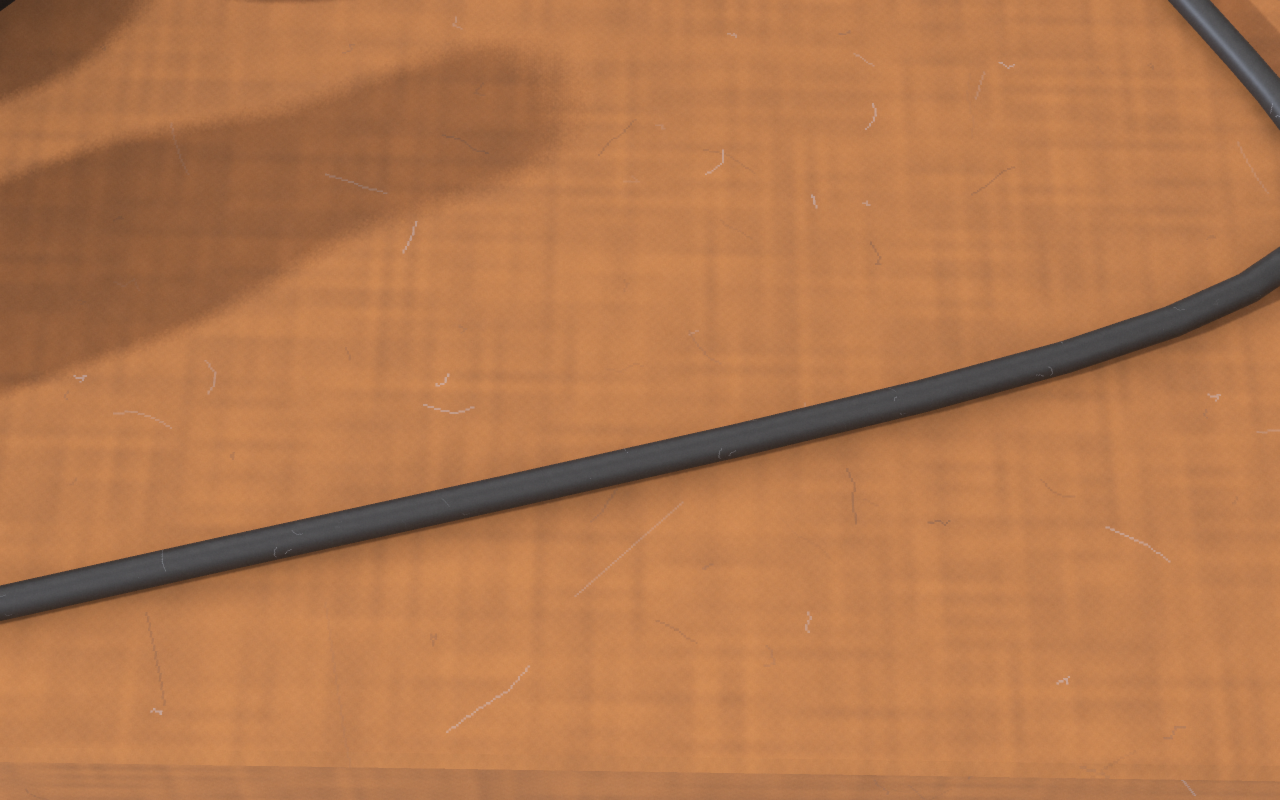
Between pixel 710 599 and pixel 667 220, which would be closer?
pixel 710 599

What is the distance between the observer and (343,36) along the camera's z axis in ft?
1.61

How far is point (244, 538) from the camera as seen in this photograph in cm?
42.9

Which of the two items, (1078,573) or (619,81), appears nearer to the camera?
(1078,573)

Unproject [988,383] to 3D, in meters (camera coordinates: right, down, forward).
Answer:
(0.064, -0.003, 0.447)

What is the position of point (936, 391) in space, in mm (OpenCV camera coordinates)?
(54, -2, 446)

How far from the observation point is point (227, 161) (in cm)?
47.6

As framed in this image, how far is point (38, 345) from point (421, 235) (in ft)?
0.24

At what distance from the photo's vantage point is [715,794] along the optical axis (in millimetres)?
426

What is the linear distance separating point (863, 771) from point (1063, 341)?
92mm

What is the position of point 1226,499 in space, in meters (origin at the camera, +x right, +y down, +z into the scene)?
(0.107, 0.018, 0.443)

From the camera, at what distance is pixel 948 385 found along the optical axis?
0.45m

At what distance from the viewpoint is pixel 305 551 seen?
0.43 metres

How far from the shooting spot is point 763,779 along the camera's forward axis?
16.53 inches

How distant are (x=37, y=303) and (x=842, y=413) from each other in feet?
0.50

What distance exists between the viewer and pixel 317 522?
0.43 meters

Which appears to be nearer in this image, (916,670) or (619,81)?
(916,670)

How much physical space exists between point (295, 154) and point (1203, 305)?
0.581ft

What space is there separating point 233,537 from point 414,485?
0.03 metres

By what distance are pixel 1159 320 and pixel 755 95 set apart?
9.3 centimetres

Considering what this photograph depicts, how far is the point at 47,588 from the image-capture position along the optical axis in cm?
42.3
